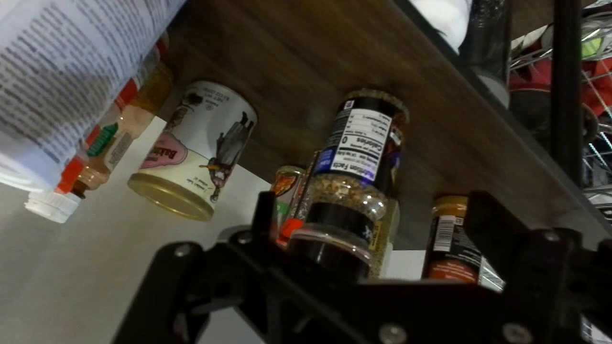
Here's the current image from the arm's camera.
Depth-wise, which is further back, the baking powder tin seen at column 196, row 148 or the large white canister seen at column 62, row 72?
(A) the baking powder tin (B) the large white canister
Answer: (A) the baking powder tin
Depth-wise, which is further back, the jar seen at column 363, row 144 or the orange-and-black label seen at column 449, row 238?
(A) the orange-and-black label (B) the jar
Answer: (A) the orange-and-black label
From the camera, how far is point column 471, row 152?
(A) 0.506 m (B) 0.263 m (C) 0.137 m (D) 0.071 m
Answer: (B) 0.263 m
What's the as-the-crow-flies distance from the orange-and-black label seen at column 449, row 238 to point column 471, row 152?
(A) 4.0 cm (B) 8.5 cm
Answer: (B) 8.5 cm
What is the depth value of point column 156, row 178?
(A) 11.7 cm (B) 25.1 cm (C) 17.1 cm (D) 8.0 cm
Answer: (B) 25.1 cm
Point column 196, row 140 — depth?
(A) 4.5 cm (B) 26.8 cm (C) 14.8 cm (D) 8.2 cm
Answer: (B) 26.8 cm
